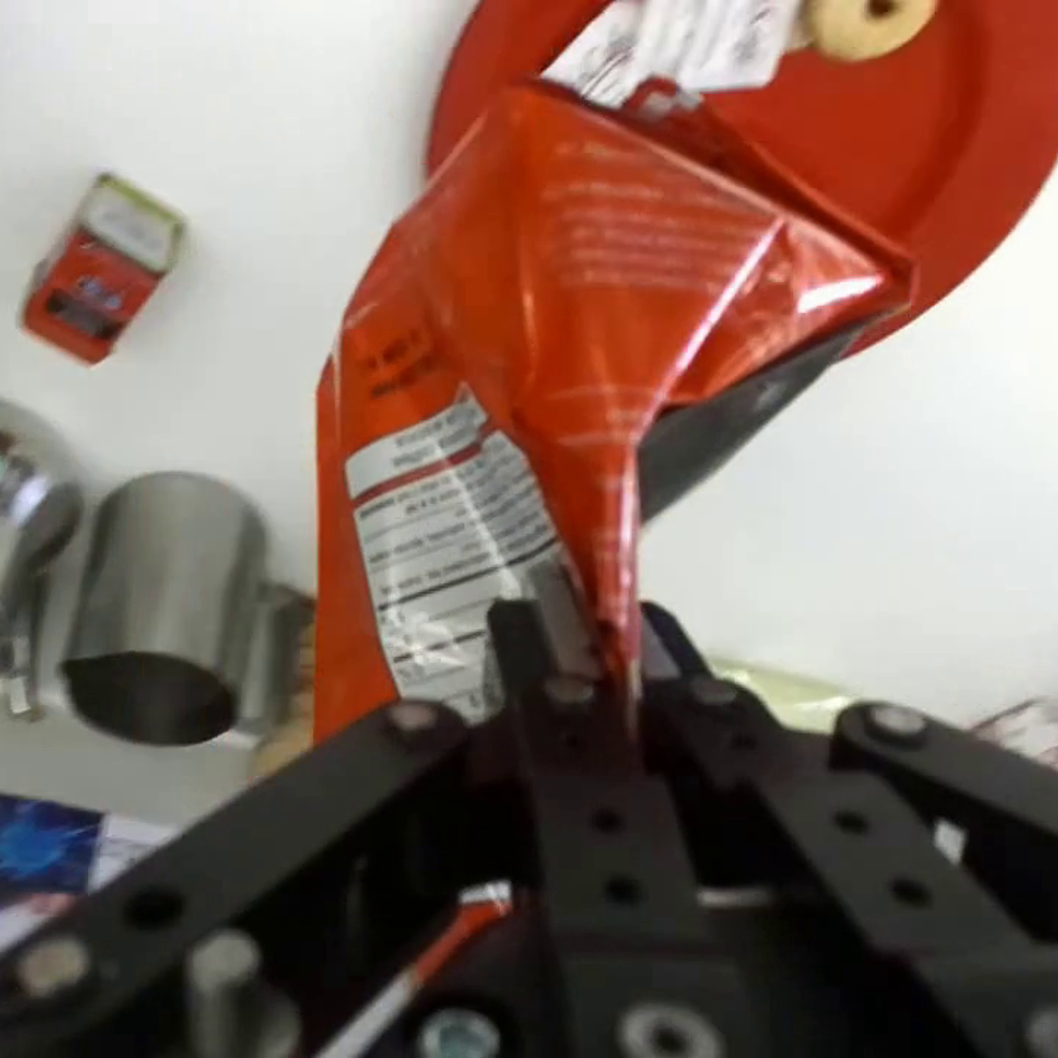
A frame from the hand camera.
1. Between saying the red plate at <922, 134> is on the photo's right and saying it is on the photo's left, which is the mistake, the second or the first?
The second.
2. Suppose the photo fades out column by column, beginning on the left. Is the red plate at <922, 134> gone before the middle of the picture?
No.
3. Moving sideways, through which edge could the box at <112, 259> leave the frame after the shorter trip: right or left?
Left.
